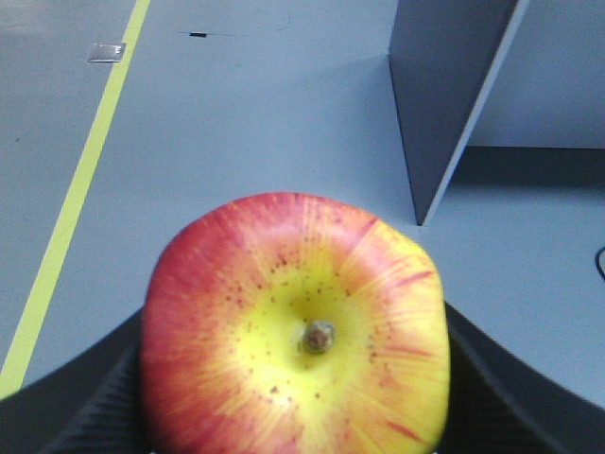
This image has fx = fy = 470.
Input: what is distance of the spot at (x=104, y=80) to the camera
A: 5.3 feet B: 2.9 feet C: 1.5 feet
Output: A: 5.3 feet
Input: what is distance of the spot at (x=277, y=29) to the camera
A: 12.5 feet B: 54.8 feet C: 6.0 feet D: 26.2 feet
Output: C: 6.0 feet
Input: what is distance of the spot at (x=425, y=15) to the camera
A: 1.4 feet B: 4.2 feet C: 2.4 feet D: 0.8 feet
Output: B: 4.2 feet
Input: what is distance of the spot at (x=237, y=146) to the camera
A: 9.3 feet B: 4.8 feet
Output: B: 4.8 feet
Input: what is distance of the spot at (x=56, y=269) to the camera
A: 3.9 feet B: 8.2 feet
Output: A: 3.9 feet
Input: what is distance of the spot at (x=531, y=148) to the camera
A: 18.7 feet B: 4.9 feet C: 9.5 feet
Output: B: 4.9 feet
